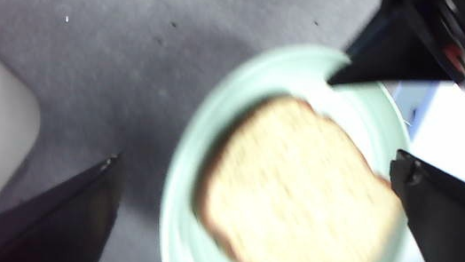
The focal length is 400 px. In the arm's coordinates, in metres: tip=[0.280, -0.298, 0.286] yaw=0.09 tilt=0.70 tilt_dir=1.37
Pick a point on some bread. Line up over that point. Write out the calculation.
Bread: at (299, 206)
Going straight down, the gripper lands at: (222, 182)
Error right in the picture ≈ 0.043 m
Error up in the picture ≈ -0.012 m
Picture right, in the arm's axes = (cos(yaw), sin(yaw)) = (cos(0.09), sin(0.09)) = (0.996, 0.090)
Picture up, in the arm's axes = (-sin(yaw), cos(yaw)) = (-0.090, 0.996)
Move = error right × picture right + error up × picture up = 0.043 × (0.996, 0.090) + (-0.012) × (-0.090, 0.996) = (0.044, -0.008) m
Goal = tip + move = (0.280, -0.298) + (0.044, -0.008) = (0.324, -0.306) m
Distance to move = √(0.044² + (-0.008)²) = 0.045 m
Lined up before moving (within 0.02 m)? 0.045 ≥ 0.02, so no
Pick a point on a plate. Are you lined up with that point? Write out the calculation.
Plate: at (183, 198)
Going straight down, the gripper lands at: (222, 182)
Error right in the picture ≈ -0.020 m
Error up in the picture ≈ -0.008 m
Picture right, in the arm's axes = (cos(yaw), sin(yaw)) = (cos(0.09), sin(0.09)) = (0.996, 0.090)
Picture up, in the arm's axes = (-sin(yaw), cos(yaw)) = (-0.090, 0.996)
Move = error right × picture right + error up × picture up = -0.020 × (0.996, 0.090) + (-0.008) × (-0.090, 0.996) = (-0.019, -0.010) m
Goal = tip + move = (0.280, -0.298) + (-0.019, -0.010) = (0.261, -0.308) m
Distance to move = √((-0.019)² + (-0.010)²) = 0.021 m
Lined up (within 0.02 m)? 0.021 ≥ 0.02, so no
